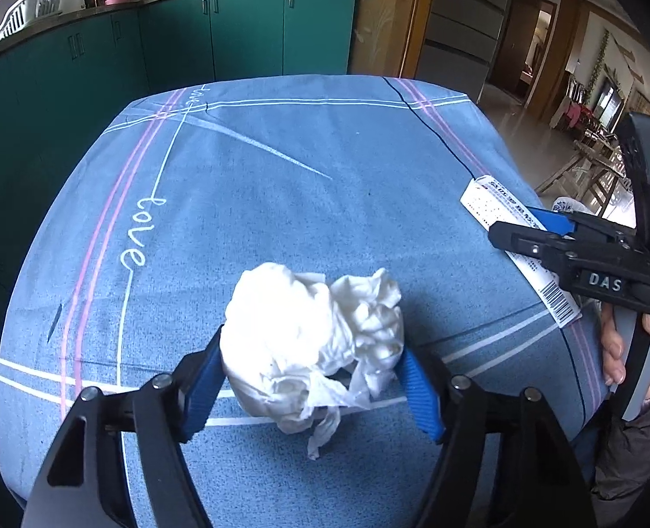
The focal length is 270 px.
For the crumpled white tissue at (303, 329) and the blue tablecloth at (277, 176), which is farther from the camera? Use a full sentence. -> Checking the crumpled white tissue at (303, 329) against the blue tablecloth at (277, 176), the farther from the camera turns out to be the blue tablecloth.
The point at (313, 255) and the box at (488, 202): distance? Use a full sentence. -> The 3D distance between the point at (313, 255) and the box at (488, 202) comes to 14.1 cm.
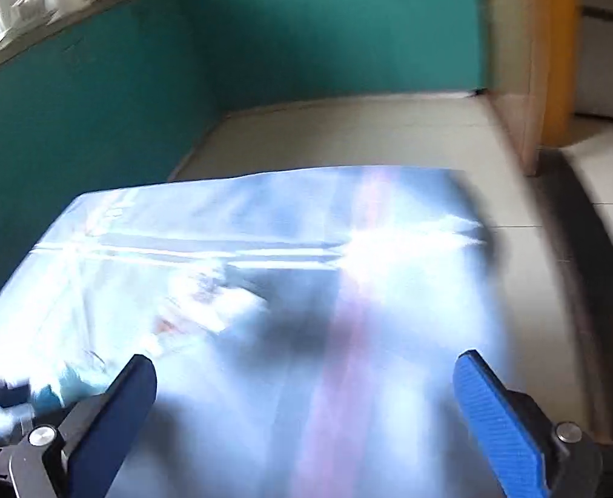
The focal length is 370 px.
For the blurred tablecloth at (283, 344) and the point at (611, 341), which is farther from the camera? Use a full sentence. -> Checking the blurred tablecloth at (283, 344) against the point at (611, 341), the farther from the camera turns out to be the point at (611, 341).
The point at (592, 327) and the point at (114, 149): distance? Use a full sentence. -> The 3D distance between the point at (592, 327) and the point at (114, 149) comes to 144.9 cm.
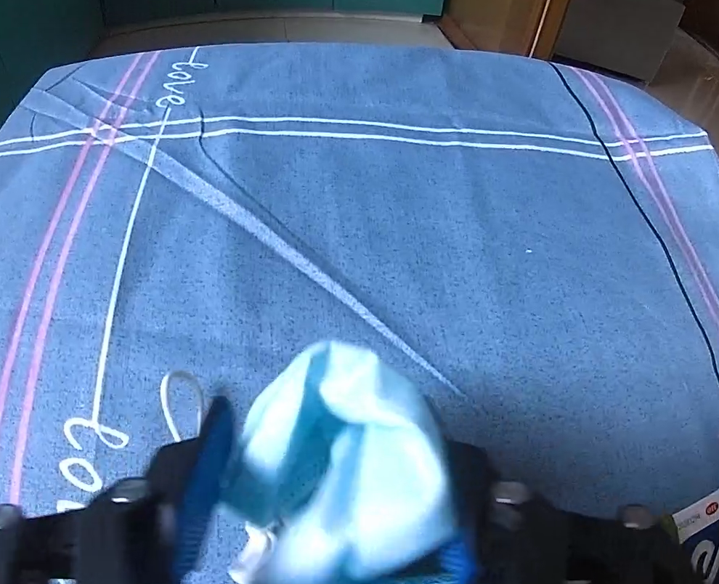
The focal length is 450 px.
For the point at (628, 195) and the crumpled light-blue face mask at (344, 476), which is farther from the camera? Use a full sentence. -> Checking the point at (628, 195) against the crumpled light-blue face mask at (344, 476), the farther from the camera turns out to be the point at (628, 195).
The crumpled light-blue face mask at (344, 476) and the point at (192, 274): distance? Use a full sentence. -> The 3D distance between the crumpled light-blue face mask at (344, 476) and the point at (192, 274) comes to 11.2 cm.
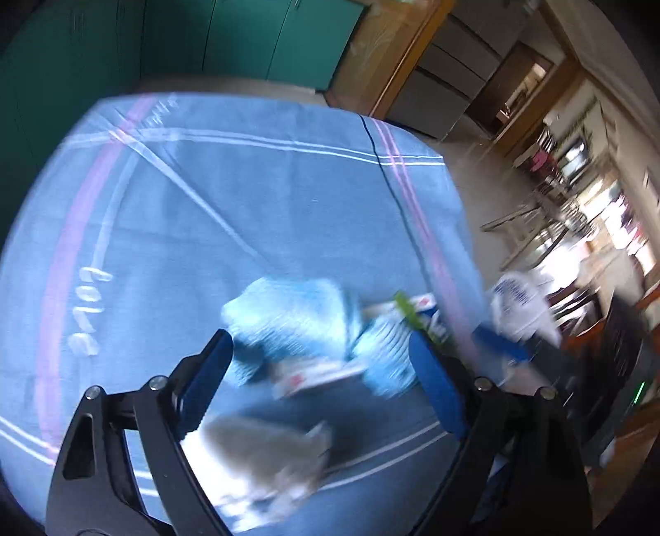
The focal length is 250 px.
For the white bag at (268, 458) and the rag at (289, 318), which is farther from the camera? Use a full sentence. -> Checking the white bag at (268, 458) against the rag at (289, 318), the farther from the camera turns out to be the rag.
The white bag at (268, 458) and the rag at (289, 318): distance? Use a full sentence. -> The 3D distance between the white bag at (268, 458) and the rag at (289, 318) comes to 7.2 cm.
